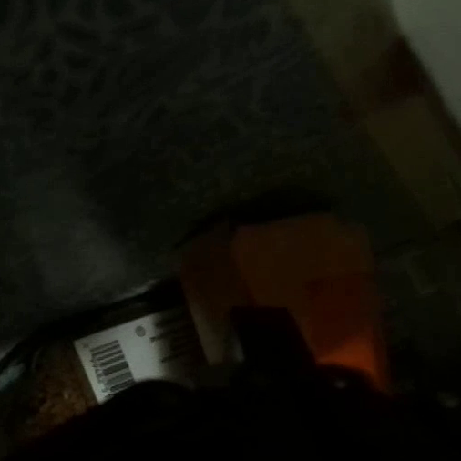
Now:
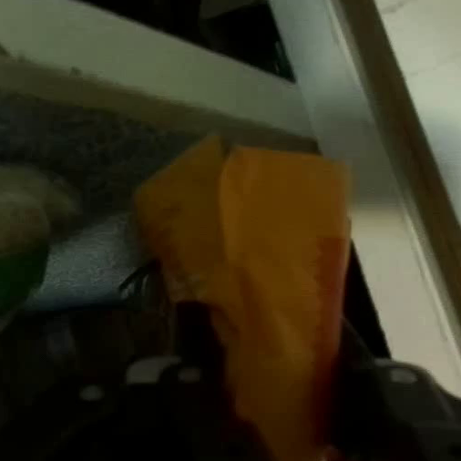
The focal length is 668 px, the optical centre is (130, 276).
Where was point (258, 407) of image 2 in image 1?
moved
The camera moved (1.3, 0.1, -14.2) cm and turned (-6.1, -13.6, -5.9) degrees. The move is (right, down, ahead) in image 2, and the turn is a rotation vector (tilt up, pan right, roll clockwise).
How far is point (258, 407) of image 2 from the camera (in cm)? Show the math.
Same point in image 1: it moved, so can't triangulate
Depth by eye ≈ 14.2 cm
